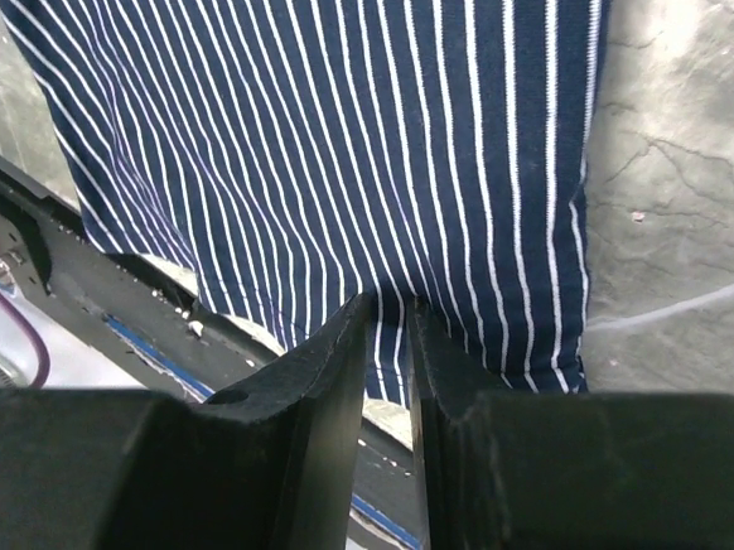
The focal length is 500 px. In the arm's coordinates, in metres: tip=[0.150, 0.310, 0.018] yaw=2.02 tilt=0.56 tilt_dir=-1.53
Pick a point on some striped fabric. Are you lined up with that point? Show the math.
Striped fabric: at (309, 124)
Spot straight below the gripper: (392, 299)
Offset right in the picture: about -0.024 m
Offset up in the picture: about 0.052 m
Picture right, in the arm's axes = (cos(yaw), sin(yaw)) = (cos(2.02), sin(2.02)) = (-0.434, 0.901)
Picture up, in the arm's axes = (-sin(yaw), cos(yaw)) = (-0.901, -0.434)
Move = offset right * picture right + offset up * picture up = -0.024 * (-0.434, 0.901) + 0.052 * (-0.901, -0.434) = (-0.036, -0.044) m
New position = tip + move = (0.150, 0.310) + (-0.036, -0.044) = (0.114, 0.266) m
Distance to move = sqrt((-0.036)^2 + (-0.044)^2) = 0.057 m
Lined up (within 0.02 m)? 0.057 >= 0.02, so no
